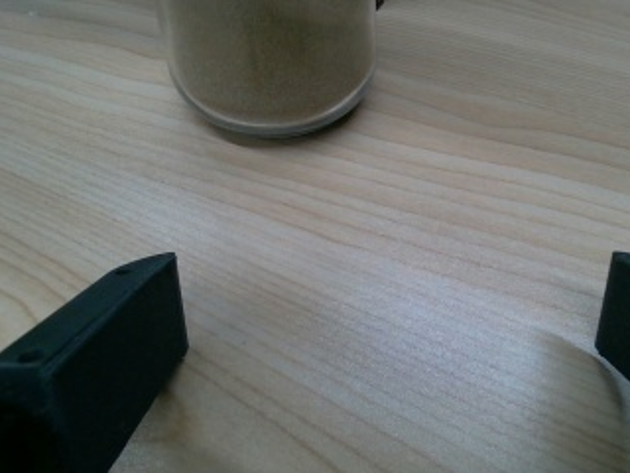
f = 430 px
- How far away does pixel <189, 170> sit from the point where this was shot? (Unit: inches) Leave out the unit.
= 6
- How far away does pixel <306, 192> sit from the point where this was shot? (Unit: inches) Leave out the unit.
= 6
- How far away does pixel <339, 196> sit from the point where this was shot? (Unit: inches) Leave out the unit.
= 6
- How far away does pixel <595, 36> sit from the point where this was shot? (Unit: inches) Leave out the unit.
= 8
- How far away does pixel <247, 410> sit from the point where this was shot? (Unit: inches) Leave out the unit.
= 4
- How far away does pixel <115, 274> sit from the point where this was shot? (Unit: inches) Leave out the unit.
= 3
